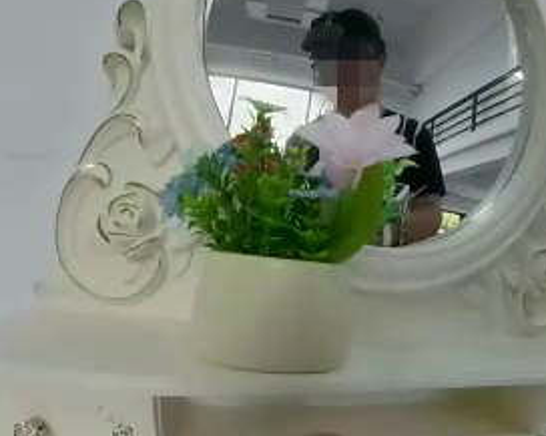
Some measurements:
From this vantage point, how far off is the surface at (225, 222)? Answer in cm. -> 21.9 cm
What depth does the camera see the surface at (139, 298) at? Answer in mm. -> 297 mm
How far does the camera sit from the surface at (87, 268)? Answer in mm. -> 294 mm
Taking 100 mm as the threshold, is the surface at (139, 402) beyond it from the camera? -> yes
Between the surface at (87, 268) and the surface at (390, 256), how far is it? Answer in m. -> 0.312 m
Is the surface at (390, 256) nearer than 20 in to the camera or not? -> yes
